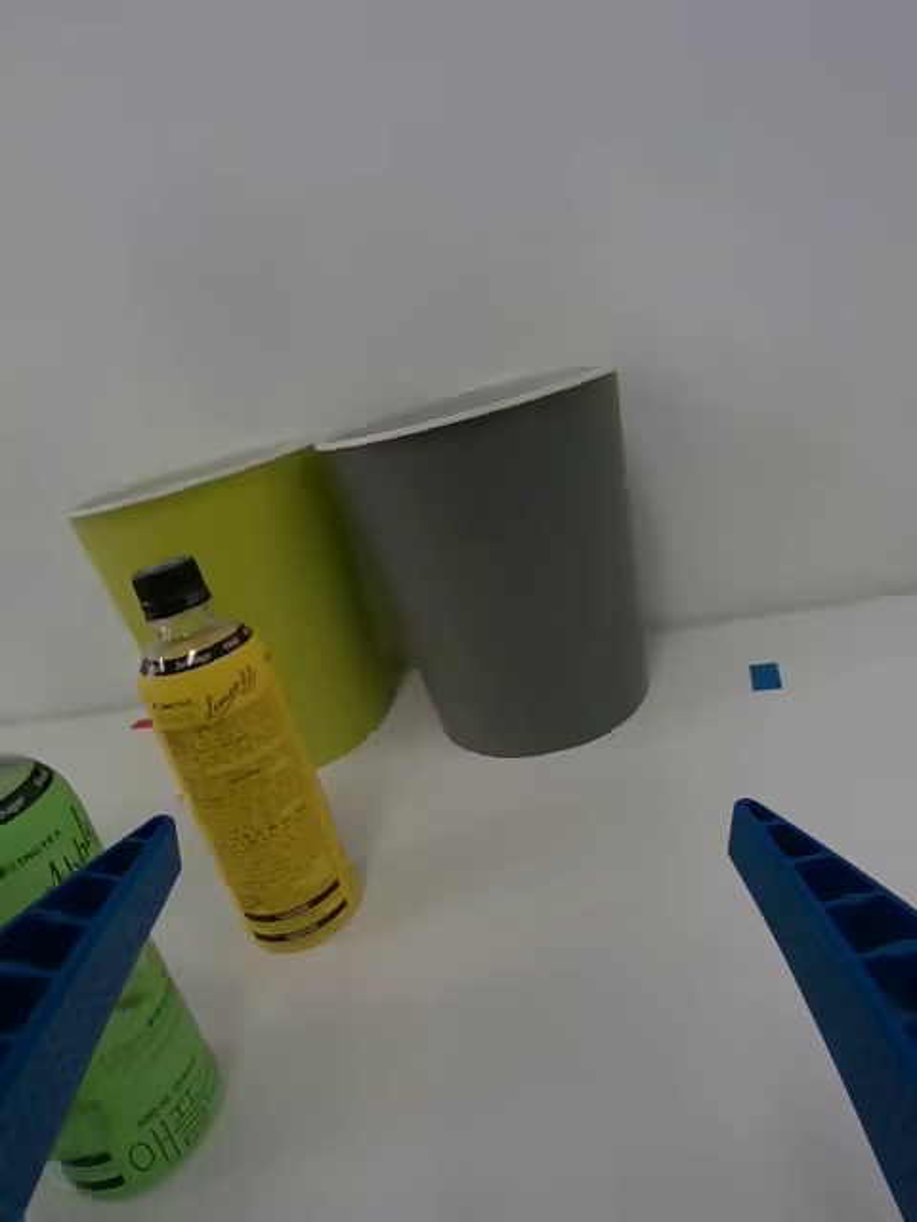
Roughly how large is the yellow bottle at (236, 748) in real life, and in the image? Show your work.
True span ≈ 20.5 cm
Opposite edges: (154, 567), (322, 937)
Span in the image = √((322 − 154)² + (937 − 567)²) = 406 px
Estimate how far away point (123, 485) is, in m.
0.692
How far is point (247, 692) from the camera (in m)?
0.345
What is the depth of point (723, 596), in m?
0.610
